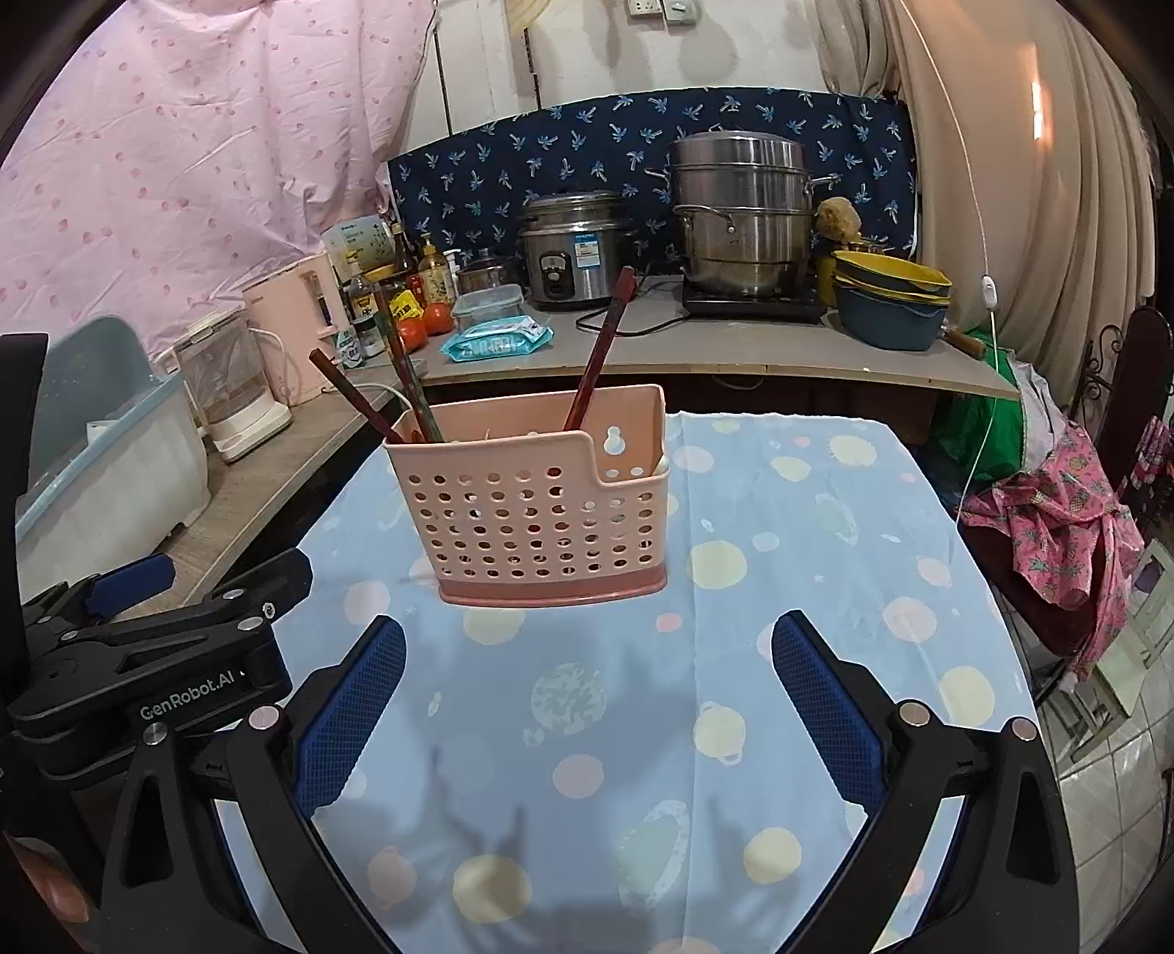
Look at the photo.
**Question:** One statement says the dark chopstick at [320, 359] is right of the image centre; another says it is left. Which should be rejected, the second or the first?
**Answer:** the first

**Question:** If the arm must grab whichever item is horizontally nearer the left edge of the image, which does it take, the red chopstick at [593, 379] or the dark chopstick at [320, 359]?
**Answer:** the dark chopstick

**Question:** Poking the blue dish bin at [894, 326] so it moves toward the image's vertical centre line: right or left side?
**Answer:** right

